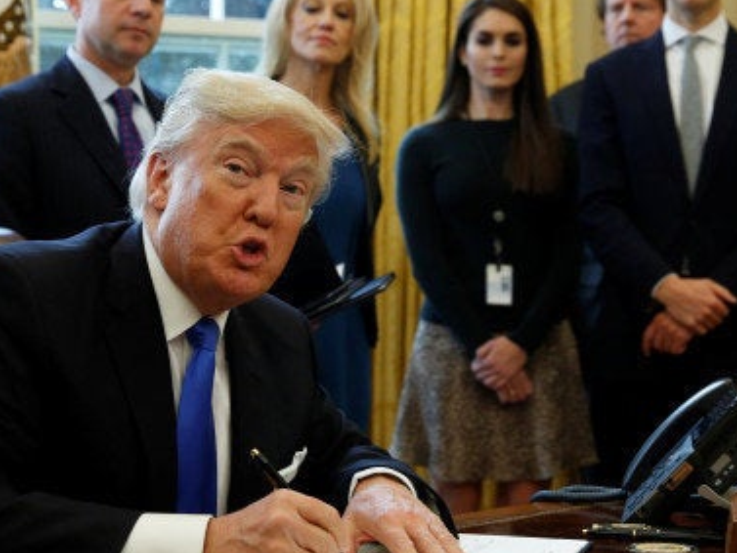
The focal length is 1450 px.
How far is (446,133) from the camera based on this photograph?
13.8 feet

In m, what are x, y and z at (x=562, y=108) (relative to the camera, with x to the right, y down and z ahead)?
(0.64, -0.55, 4.77)

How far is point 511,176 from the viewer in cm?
414

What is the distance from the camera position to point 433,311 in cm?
422

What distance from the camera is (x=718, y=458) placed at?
2.09 metres

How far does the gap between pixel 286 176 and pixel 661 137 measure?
2010 mm

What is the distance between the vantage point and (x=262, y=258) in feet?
6.55

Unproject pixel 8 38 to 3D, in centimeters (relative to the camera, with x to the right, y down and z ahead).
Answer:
(-111, -74, 449)

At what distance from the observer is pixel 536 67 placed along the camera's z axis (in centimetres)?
427

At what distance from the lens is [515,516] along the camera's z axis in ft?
7.33

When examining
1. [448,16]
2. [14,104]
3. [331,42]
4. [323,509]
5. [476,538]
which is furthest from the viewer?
[448,16]

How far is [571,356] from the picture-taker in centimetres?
421

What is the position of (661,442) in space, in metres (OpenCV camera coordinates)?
(0.47, 0.26, 2.30)

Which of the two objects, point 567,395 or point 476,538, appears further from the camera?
point 567,395

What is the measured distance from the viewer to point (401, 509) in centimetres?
191

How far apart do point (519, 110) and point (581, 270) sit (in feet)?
1.74

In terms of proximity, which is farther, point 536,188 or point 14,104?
point 536,188

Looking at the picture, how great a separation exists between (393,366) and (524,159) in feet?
4.35

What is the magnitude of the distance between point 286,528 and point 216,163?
0.58 meters

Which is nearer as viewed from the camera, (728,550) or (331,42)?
(728,550)

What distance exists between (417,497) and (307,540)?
443mm

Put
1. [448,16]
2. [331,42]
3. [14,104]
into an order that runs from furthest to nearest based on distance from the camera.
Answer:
[448,16]
[331,42]
[14,104]

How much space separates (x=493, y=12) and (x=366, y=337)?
1.03m
